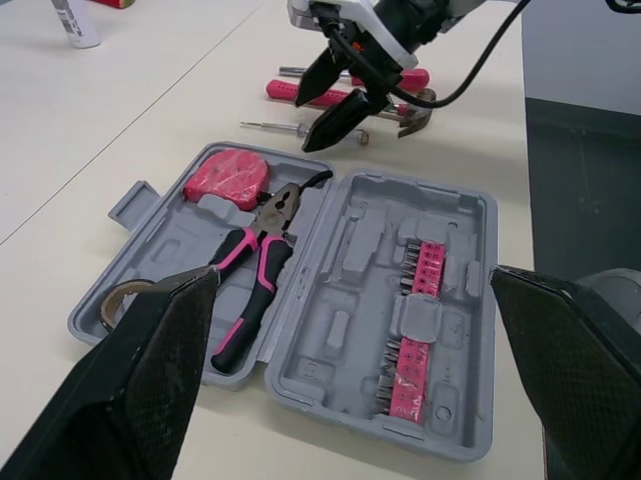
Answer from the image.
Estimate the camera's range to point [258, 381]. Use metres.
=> 0.228 m
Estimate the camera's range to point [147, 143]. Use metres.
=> 0.375 m
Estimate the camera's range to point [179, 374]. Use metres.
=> 0.072 m
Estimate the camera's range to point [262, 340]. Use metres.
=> 0.229 m
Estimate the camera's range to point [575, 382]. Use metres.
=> 0.069 m
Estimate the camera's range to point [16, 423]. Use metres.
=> 0.209 m
